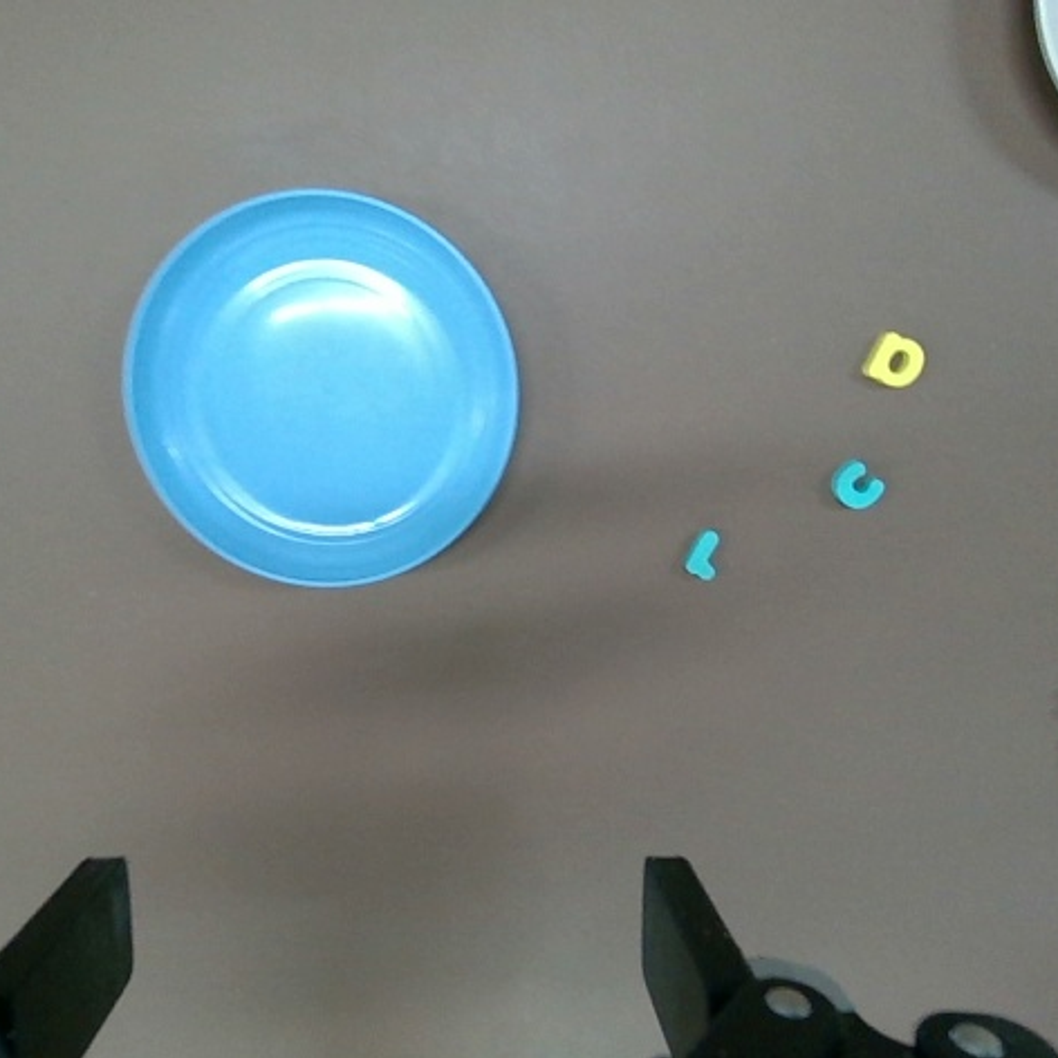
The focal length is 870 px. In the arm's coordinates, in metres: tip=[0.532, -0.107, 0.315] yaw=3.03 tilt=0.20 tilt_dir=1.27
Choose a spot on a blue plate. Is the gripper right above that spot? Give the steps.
Blue plate: pixel (319, 368)
Spot straight below the gripper: (444, 505)
Error right in the picture ~ -0.064 m
Error up in the picture ~ 0.070 m
Picture right, in the arm's axes = (cos(yaw), sin(yaw)) = (cos(3.03), sin(3.03)) = (-0.994, 0.111)
Picture up, in the arm's axes = (-sin(yaw), cos(yaw)) = (-0.111, -0.994)
Move = error right * picture right + error up * picture up = -0.064 * (-0.994, 0.111) + 0.070 * (-0.111, -0.994) = (0.056, -0.077) m
New position = tip + move = (0.532, -0.107) + (0.056, -0.077) = (0.588, -0.184) m
Length of the move = sqrt(0.056**2 + (-0.077)**2) = 0.095 m
Lined up (within 0.02 m)? 0.095 >= 0.02, so no
